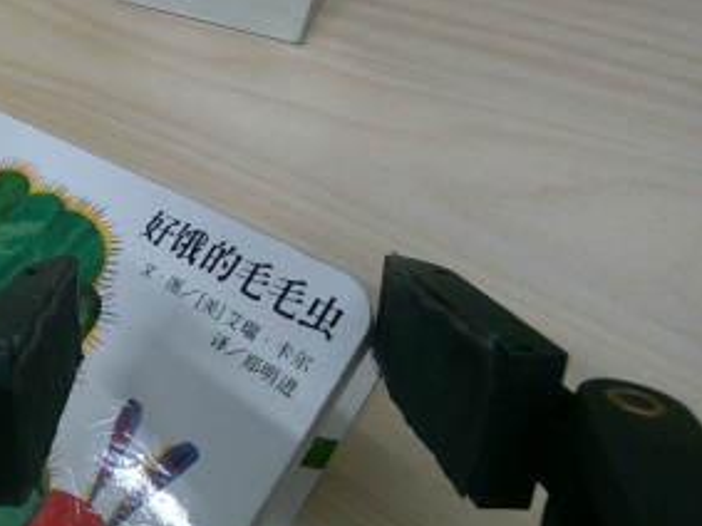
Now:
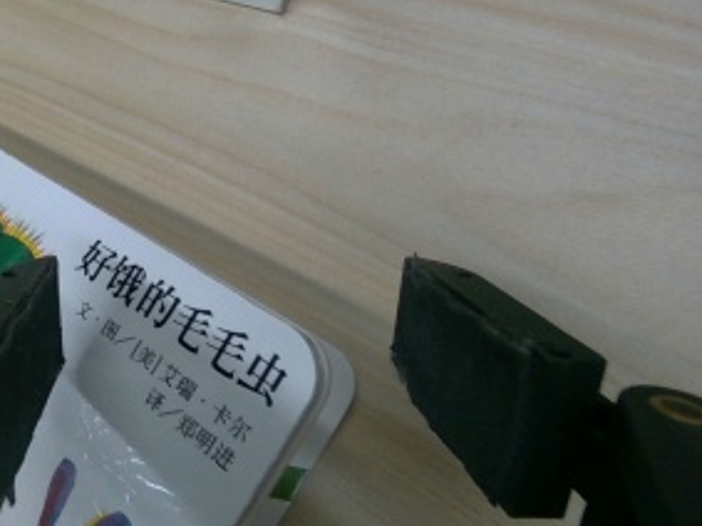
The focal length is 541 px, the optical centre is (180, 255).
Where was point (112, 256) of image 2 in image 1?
[175, 224]
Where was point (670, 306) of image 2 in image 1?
[624, 273]
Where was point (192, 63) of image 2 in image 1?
[221, 81]
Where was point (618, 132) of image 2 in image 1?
[574, 140]
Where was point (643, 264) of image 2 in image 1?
[601, 240]
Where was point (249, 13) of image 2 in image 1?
[271, 43]
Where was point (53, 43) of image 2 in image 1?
[94, 62]
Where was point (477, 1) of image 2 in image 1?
[459, 40]
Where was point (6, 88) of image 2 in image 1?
[49, 97]
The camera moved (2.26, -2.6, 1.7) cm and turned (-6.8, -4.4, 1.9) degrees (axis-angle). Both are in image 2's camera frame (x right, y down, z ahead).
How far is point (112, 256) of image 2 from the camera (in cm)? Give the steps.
Same point in image 1: (175, 224)
Lens distortion: small
Without the rotation = (175, 224) rotated by (6.8, 4.4, -1.9) degrees = (215, 158)
Shift in x = 215 - 112 = 103 px
Pixels from centre = 215 - 180 = 35 px
Depth = (focal length * move right - pixels from centre * move ahead) / shift = (541 * 2.26 - 35 * 1.7) / 103 = (1222.66 - 59.5) / 103 = 1163.16 / 103 = 11.3 cm
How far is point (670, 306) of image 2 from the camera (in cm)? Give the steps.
Same point in image 1: (624, 273)
Lens distortion: small
Without the rotation = (624, 273) rotated by (6.8, 4.4, -1.9) degrees = (700, 191)
Shift in y = 191 - 306 = -115 px
Pixels from centre = 191 - 255 = -64 px
Depth = (focal length * move down - pixels from centre * move ahead) / shift = (541 * (-2.6) - (-64) * 1.7) / (-115) = (-1406.6 - (-108.8)) / (-115) = -1297.8 / (-115) = 11.3 cm
